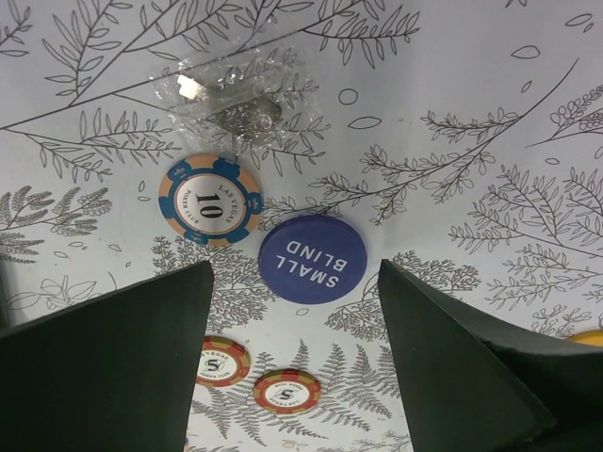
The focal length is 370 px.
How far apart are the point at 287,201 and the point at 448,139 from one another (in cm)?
6.4

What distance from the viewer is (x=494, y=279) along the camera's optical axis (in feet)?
0.570

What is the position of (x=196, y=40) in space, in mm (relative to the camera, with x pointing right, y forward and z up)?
(-33, 115, 59)

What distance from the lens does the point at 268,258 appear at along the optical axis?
6.29 inches

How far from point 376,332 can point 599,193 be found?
0.116 metres

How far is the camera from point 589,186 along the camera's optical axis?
0.148 metres

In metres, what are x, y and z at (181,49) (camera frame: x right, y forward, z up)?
(-0.038, 0.117, 0.057)

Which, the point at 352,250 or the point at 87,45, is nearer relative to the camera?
the point at 87,45

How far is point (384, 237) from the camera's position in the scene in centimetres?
15.9

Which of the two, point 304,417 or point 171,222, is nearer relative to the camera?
point 171,222

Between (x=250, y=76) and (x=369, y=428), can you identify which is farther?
(x=369, y=428)

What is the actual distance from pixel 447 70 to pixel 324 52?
41 mm

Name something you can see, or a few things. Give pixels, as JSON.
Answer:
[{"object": "small clear plastic bag", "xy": [240, 94]}]

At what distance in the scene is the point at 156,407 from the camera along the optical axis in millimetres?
91

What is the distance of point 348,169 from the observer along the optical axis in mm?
141

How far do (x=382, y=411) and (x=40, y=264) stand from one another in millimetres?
209

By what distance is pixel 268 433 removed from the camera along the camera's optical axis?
0.803 ft

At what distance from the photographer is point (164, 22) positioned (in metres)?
0.112
